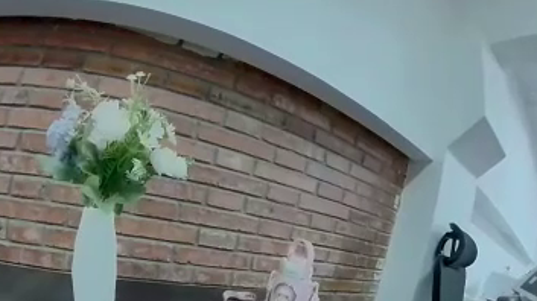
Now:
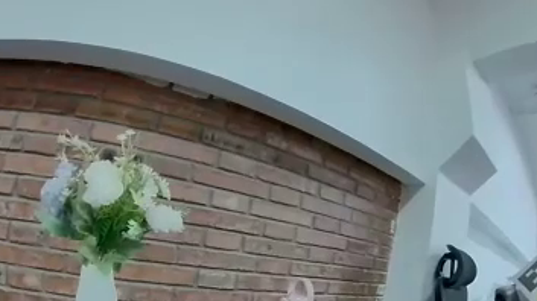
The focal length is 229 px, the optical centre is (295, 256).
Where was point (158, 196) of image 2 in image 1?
[164, 139]
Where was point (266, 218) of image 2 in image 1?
[270, 180]
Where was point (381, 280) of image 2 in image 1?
[381, 254]
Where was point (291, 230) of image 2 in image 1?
[294, 195]
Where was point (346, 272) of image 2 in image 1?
[346, 243]
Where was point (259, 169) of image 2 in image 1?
[265, 131]
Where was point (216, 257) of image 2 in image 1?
[218, 217]
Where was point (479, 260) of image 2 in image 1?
[481, 243]
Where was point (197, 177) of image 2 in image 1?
[202, 134]
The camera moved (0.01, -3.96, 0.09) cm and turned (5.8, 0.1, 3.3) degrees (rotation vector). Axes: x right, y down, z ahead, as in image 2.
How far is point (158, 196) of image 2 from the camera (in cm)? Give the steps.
In image 1: (164, 139)
Lens distortion: too large to triangulate
Estimated depth ≈ 28.9 cm
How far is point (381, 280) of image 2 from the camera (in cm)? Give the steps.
In image 1: (381, 254)
Lens distortion: small
Without the rotation = (381, 254) rotated by (-5.8, -0.1, -3.3) degrees = (381, 272)
Parallax in y = 272 - 280 = -8 px, too small to triangulate
Estimated depth ≈ 102.9 cm
